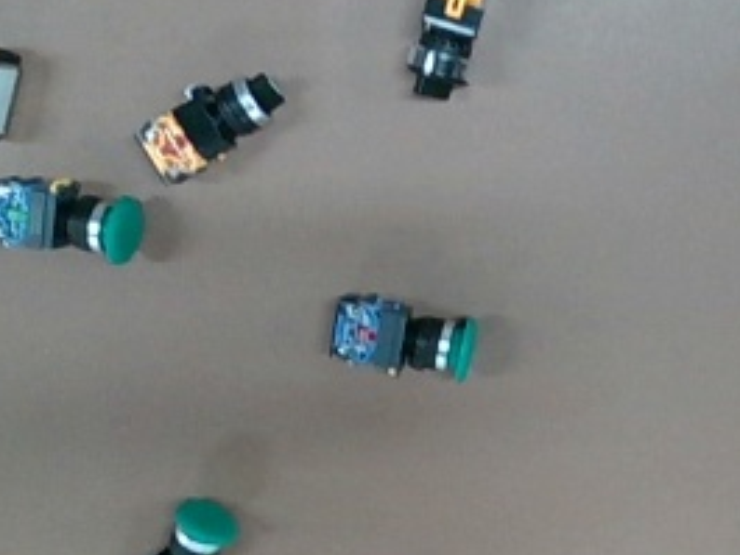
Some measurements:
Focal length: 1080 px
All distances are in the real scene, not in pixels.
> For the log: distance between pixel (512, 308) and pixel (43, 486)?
Roughly 30.6 cm
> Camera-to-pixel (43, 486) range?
Roughly 68.2 cm
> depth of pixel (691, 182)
Roughly 59.0 cm
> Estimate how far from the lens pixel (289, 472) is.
Roughly 65.9 cm
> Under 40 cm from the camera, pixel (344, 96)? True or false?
False
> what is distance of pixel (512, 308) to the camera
Roughly 61.9 cm
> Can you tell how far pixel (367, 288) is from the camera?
Roughly 62.9 cm
